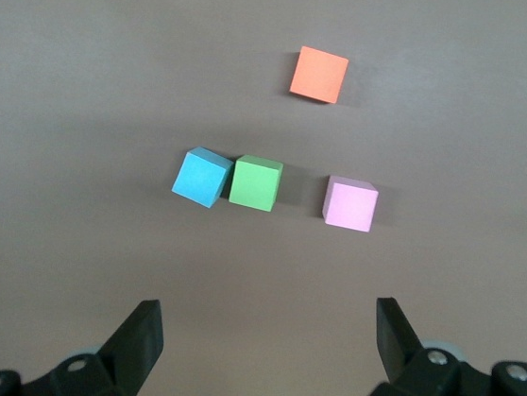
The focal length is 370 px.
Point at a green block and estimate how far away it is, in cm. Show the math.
Location: (256, 183)
Edges: (232, 177), (278, 188)
Apparent size = sqrt((278 - 232)^2 + (188 - 177)^2) = 47 px
True size: about 6.4 cm
Distance = focal length * true size / apparent size = 370 * 6.4 / 47 = 50.4 cm
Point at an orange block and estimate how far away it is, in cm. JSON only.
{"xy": [319, 75], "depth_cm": 47.4}
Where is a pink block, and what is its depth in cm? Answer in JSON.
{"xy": [350, 205], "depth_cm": 50.4}
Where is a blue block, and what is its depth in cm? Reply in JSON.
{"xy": [201, 177], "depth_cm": 50.0}
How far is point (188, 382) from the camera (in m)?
0.626
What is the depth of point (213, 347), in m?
0.613
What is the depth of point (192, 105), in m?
0.543
